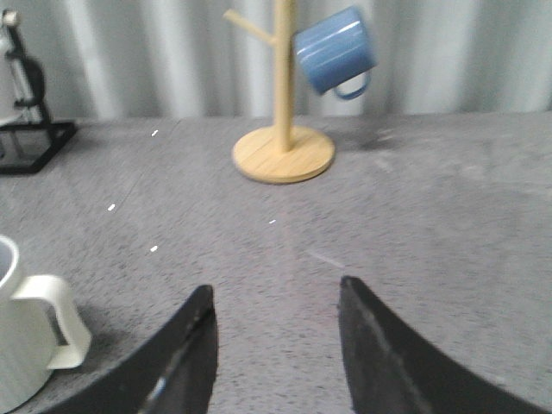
1. If this photo were mirrored left-to-right, would the cup appear on the left or right of the wooden mug tree?
1) right
2) left
1) right
2. If you cropped inward from the left edge of this photo, which would be cut off first, the wooden mug tree or the cup?
1) the cup
2) the wooden mug tree
1) the cup
3. In a camera coordinate system whose z axis points into the scene, would the cup sit at a higher z than the blue mug?
1) yes
2) no
2) no
4. If the two objects were slid sideways until they lined up along the camera's line of sight, which would be blocked from view, the blue mug or the cup?
1) the blue mug
2) the cup
1) the blue mug
